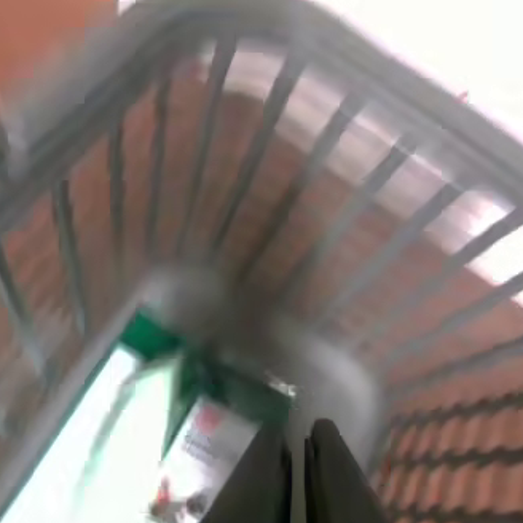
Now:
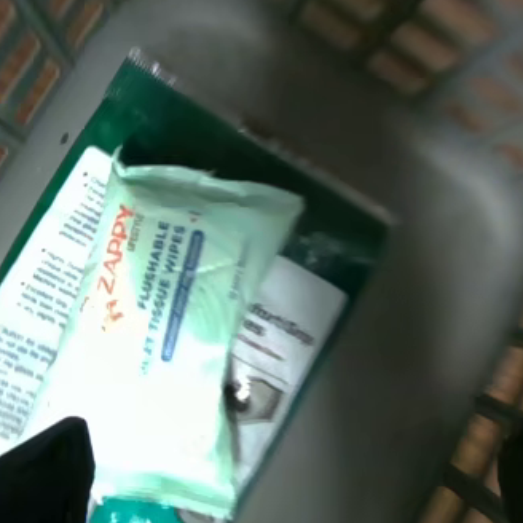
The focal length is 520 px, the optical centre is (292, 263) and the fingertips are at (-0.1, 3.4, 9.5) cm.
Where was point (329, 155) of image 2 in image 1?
[257, 357]
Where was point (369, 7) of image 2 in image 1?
[279, 272]
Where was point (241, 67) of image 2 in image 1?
[208, 310]
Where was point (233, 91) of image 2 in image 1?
[202, 325]
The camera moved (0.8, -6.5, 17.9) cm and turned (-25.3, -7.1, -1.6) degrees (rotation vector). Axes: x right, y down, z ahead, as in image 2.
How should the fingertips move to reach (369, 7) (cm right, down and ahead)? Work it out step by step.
In image 1: (279, 272)
Lens distortion: small, but there's too little parallax to triangulate reliably
Depth ≈ 20.5 cm
Right of the camera = (x - centre x) * depth / focal length = (369 - 292) * 20.5 / 520 = 3.0 cm
Down from the camera = (y - centre y) * depth / focal length = (7 - 263) * 20.5 / 520 = -10.1 cm
From the fingertips = (right, down, depth) - fingertips = (3.0, -10.1, 20.5) - (-0.1, 3.4, 9.5) = (3.1, -13.5, 11.0) cm
Between the fingers? no
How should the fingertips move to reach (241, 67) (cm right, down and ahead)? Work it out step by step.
In image 1: (208, 310)
Lens distortion: small
With the camera's turn undone = (208, 310) rotated by (25.3, 7.1, 1.6) degrees = (273, 71)
Shift in x = 273 - 241 = 32 px
Pixels from centre = 273 - 292 = -19 px
Depth = (focal length * move right - pixels from centre * move ahead) / shift = (520 * 0.8 - (-19) * 17.9) / 32 = (416 - (-340.1)) / 32 = 756.1 / 32 = 23.6 cm
Right of the camera = (x - centre x) * depth / focal length = (241 - 292) * 23.6 / 520 = -2.3 cm
Down from the camera = (y - centre y) * depth / focal length = (67 - 263) * 23.6 / 520 = -8.9 cm
From the fingertips = (right, down, depth) - fingertips = (-2.3, -8.9, 23.6) - (-0.1, 3.4, 9.5) = (-2.2, -12.3, 14.1) cm
Between the fingers? no
